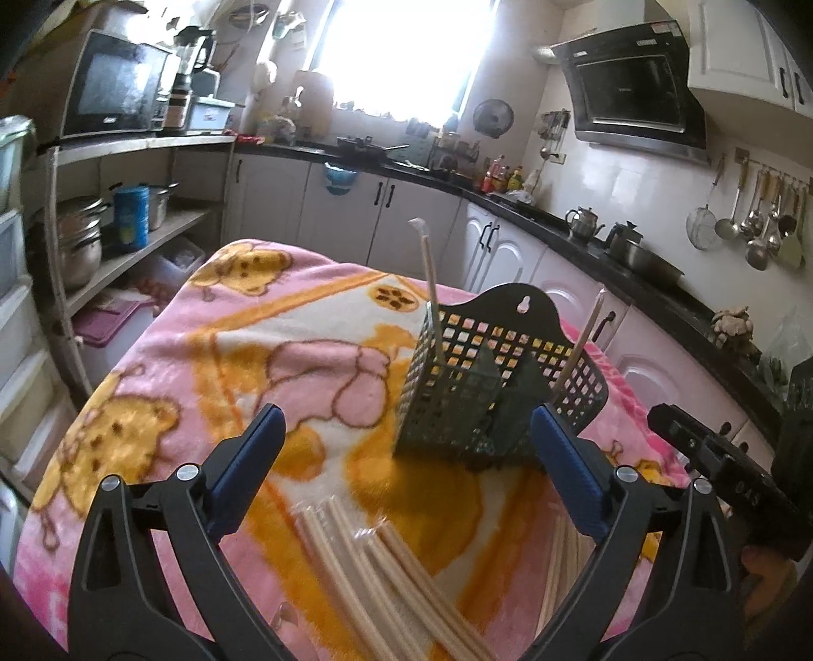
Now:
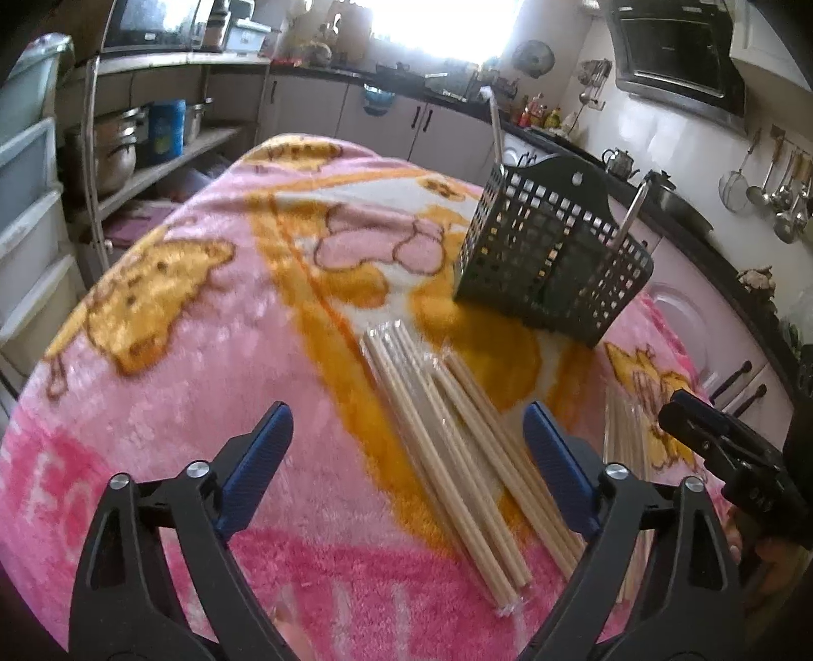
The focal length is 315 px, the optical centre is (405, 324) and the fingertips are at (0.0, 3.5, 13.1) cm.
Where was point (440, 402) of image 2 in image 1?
[372, 575]
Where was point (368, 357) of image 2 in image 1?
[304, 537]
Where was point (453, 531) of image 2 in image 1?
out of view
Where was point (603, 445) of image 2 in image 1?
[546, 582]
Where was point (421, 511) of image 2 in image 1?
out of view
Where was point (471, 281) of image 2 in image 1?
[411, 432]
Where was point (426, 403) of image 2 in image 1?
[358, 579]
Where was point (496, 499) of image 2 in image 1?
[426, 650]
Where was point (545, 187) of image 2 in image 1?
[487, 323]
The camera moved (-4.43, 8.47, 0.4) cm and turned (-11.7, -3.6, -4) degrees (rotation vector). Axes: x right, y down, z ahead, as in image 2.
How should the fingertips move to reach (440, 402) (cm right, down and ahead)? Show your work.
Match in image 1: (372, 575)
Lens distortion: too large to triangulate
Depth by eye ≈ 19.6 cm
Right of the camera = (x − centre x) × depth / focal length = (440 − 405) × 19.6 / 315 = 2.2 cm
Down from the camera = (y − centre y) × depth / focal length = (402 − 324) × 19.6 / 315 = 4.9 cm
From the fingertips = (right, down, depth) − fingertips = (2.2, 4.9, 19.6) − (0.0, 3.5, 13.1) = (2.2, 1.4, 6.5) cm
Between the fingers? no
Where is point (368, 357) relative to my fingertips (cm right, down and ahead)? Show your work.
Match in image 1: (304, 537)
Lens distortion: too large to triangulate
Depth by eye ≈ 20.7 cm
Right of the camera = (x − centre x) × depth / focal length = (368 − 405) × 20.7 / 315 = -2.4 cm
Down from the camera = (y − centre y) × depth / focal length = (357 − 324) × 20.7 / 315 = 2.2 cm
From the fingertips = (right, down, depth) − fingertips = (-2.4, 2.2, 20.7) − (0.0, 3.5, 13.1) = (-2.4, -1.3, 7.6) cm
Between the fingers? no
